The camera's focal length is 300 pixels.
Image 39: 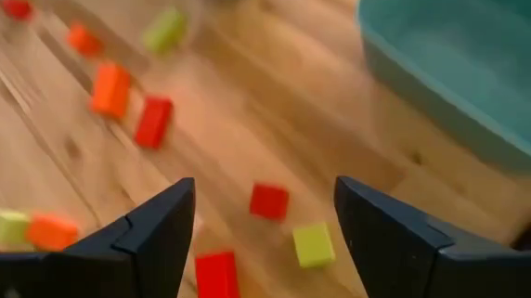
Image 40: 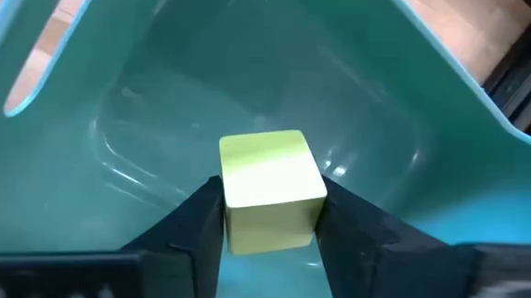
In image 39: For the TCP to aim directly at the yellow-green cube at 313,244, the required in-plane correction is 4.9 cm to the right and 11.4 cm down.
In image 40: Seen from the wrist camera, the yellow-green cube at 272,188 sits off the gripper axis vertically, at 1.3 cm up.
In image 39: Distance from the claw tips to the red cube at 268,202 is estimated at 16.4 cm.
